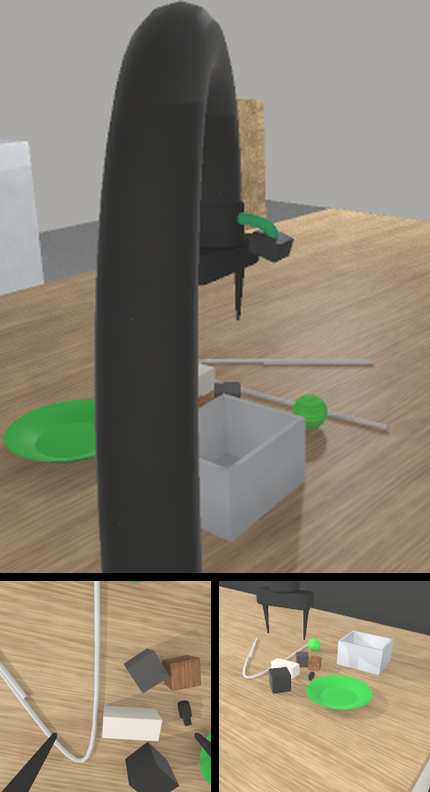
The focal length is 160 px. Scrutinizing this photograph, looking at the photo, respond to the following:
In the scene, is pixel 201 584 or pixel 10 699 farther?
pixel 10 699

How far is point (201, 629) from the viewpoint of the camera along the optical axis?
0.179 m

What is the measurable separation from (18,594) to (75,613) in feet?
0.206

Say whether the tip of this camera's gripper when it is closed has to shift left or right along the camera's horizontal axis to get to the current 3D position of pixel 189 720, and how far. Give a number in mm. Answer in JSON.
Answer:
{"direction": "right", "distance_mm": 92}

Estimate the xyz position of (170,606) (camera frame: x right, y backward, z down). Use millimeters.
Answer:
(70, -172, -87)

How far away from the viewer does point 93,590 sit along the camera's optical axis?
6.64 inches

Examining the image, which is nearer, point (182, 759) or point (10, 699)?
point (10, 699)

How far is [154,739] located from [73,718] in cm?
10.6

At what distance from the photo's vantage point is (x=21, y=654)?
19.0 cm

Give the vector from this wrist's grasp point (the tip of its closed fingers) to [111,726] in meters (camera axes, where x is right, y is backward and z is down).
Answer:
(-0.008, -0.063, 0.010)

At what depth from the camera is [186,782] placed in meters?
0.245

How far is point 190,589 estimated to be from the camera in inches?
6.58

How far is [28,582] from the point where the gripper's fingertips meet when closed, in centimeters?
18.0

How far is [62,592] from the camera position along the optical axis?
169mm

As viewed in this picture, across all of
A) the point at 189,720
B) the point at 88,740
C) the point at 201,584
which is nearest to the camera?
the point at 201,584

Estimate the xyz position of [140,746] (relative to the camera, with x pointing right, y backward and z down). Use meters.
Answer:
(0.049, -0.227, 0.086)

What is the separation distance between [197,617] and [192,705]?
0.350 ft

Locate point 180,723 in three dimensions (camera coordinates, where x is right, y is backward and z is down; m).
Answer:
(0.102, -0.215, 0.051)

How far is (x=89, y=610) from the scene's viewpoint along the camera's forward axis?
6.86 inches

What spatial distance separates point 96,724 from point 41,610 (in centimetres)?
15.1

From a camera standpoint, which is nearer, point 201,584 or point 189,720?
point 201,584

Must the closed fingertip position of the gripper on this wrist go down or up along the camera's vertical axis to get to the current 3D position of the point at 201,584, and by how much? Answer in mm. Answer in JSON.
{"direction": "up", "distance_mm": 143}

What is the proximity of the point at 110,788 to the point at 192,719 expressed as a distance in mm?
165

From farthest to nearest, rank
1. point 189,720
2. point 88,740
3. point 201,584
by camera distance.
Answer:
point 88,740, point 189,720, point 201,584

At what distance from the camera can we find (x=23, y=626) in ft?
0.591

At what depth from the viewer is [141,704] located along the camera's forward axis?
207mm

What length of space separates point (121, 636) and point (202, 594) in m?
0.094
